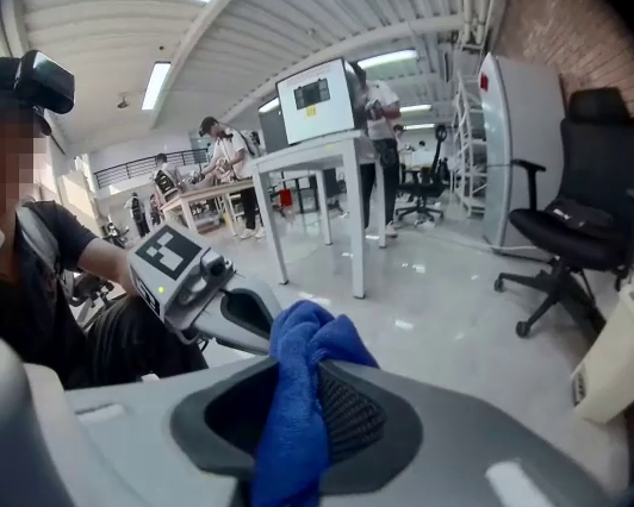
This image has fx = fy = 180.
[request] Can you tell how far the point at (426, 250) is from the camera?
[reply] ~133.6 centimetres
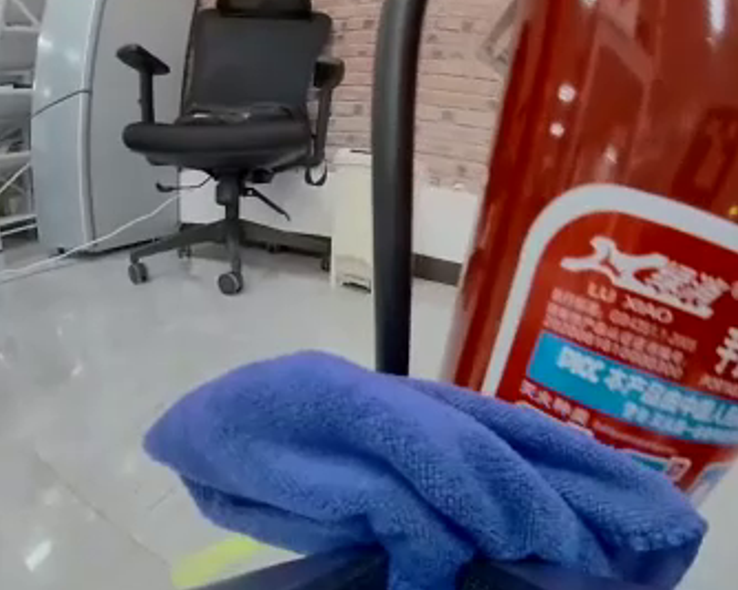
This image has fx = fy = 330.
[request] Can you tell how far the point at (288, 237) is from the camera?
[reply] ~137.7 centimetres
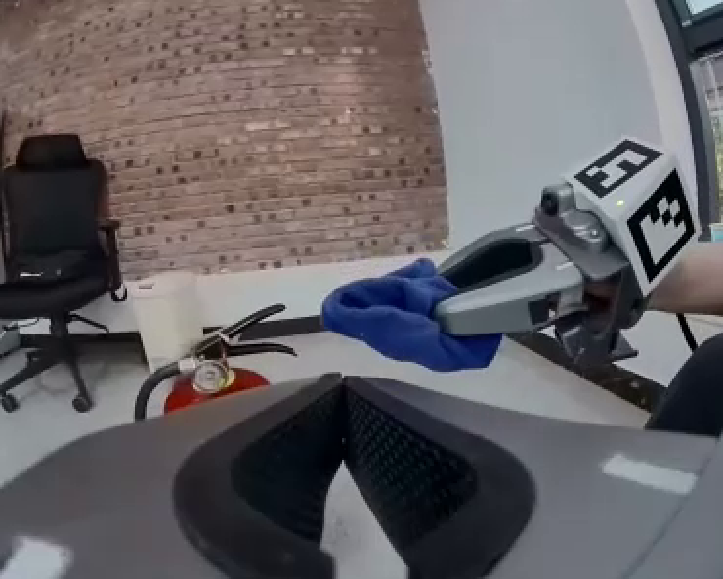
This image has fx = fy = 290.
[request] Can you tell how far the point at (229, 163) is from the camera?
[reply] ~127.1 centimetres
